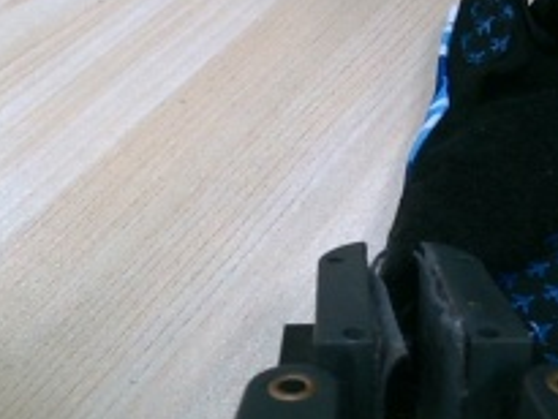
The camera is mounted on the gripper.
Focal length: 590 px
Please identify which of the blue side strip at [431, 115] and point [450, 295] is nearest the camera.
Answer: point [450, 295]
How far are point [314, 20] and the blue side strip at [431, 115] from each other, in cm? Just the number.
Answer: 5.7
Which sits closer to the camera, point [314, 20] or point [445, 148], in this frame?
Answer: point [445, 148]
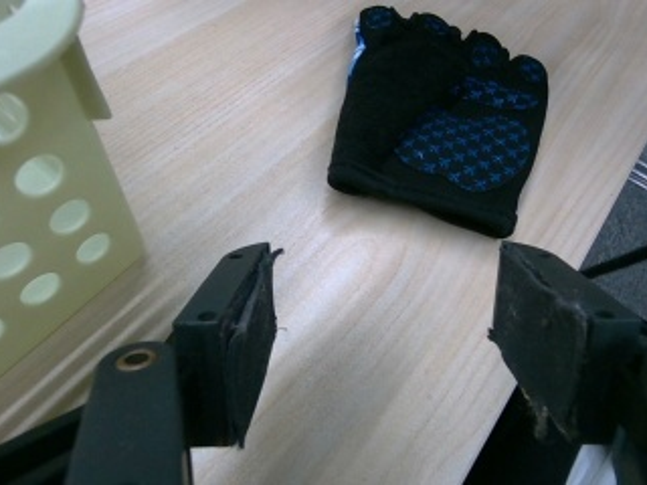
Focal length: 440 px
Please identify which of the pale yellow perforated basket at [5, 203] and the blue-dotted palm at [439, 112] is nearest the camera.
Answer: pale yellow perforated basket
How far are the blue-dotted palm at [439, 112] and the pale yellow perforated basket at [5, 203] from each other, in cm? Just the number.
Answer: 14.8
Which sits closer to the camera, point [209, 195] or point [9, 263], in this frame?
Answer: point [9, 263]
